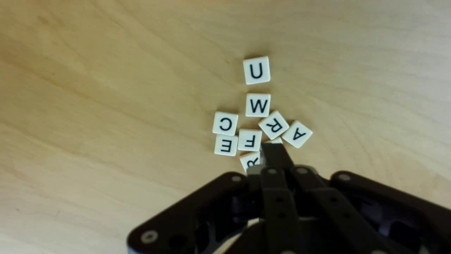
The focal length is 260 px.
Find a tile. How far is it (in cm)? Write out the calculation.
Position in the image: (297, 134)
Edge pixels: (289, 143), (305, 125)
Apparent size = sqrt((305 - 289)^2 + (143 - 125)^2) = 24 px
Physical size: about 1.9 cm
Distance from the camera = focal length * physical size / apparent size = 260 * 1.9 / 24 = 20.6 cm
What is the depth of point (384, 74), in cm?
19.9
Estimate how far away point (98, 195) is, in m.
0.24
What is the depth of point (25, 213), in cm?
24.5
